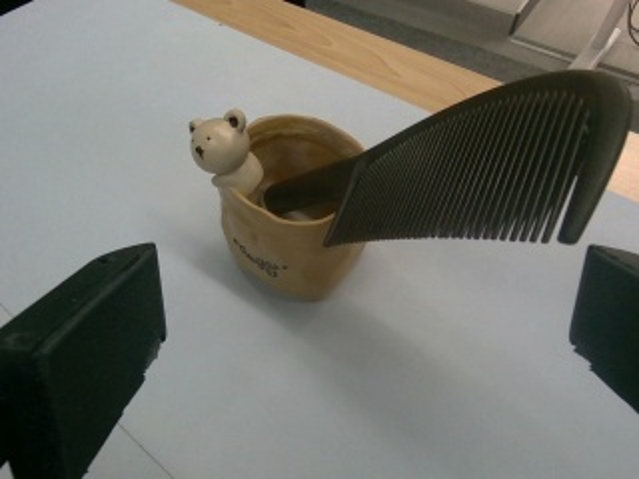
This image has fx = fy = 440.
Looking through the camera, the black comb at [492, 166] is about 11cm away.
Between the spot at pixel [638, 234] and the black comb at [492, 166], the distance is 23cm.
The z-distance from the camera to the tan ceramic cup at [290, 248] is 21cm.
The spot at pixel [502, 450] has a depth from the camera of 21cm.
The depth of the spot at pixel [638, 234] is 27cm.
